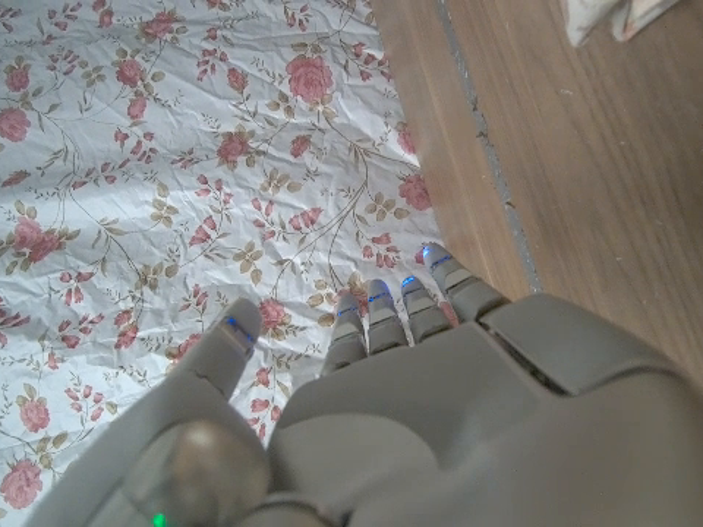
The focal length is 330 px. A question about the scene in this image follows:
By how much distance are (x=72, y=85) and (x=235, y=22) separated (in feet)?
1.004

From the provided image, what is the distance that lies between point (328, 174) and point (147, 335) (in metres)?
0.357

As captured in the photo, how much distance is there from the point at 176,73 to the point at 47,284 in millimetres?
386

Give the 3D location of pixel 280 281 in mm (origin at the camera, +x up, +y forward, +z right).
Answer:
(-27, 519, -108)

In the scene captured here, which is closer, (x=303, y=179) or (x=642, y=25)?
(x=642, y=25)

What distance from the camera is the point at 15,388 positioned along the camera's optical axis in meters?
0.531

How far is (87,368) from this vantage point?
51.1 cm

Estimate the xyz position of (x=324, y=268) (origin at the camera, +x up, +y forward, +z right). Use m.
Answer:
(-0.008, 0.512, -0.040)

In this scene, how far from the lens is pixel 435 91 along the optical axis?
361 millimetres

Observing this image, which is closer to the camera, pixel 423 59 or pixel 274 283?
pixel 423 59

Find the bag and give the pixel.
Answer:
(615, 19)

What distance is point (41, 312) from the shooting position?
54.8cm

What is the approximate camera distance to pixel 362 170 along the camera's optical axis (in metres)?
0.546

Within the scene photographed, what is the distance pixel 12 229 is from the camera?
23.95 inches

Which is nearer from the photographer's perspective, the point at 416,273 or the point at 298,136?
the point at 416,273

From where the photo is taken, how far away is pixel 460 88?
11.45 inches

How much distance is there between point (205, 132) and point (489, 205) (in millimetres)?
518

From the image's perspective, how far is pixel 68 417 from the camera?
1.702 feet
